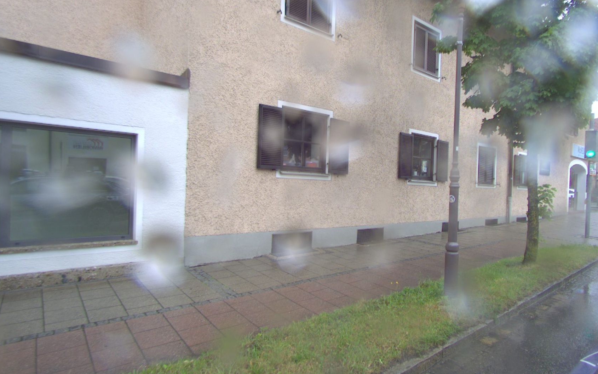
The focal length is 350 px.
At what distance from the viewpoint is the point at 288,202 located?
6.89 meters

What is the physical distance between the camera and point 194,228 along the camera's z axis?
579cm

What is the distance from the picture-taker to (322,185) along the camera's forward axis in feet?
24.3

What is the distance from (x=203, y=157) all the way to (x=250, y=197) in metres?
1.13

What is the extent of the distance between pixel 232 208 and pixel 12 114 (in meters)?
3.20

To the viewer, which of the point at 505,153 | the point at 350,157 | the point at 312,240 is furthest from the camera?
the point at 505,153

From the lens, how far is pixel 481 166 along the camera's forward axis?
38.0 feet

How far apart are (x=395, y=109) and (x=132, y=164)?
6.21m

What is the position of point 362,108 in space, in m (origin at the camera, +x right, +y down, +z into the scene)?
(1.48, -1.73, 8.07)

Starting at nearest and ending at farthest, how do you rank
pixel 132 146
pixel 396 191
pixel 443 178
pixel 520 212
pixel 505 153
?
pixel 132 146
pixel 396 191
pixel 443 178
pixel 505 153
pixel 520 212

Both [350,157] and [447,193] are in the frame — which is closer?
[350,157]

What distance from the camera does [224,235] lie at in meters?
6.13

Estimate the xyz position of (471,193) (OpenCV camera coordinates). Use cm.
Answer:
(551, 19, 1109)

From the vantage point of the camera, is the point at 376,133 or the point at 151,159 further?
the point at 376,133

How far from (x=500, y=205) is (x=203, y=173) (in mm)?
10994

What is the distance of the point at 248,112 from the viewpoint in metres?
6.32

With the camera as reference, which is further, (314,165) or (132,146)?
(314,165)

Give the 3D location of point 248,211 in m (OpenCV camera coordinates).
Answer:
(-0.91, 0.44, 6.43)

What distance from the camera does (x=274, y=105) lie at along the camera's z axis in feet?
21.4

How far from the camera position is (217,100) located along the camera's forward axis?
5966 mm

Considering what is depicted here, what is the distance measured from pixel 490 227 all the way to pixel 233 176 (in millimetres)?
9218

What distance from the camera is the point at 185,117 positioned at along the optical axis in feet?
18.7

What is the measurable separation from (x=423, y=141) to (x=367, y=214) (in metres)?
2.92
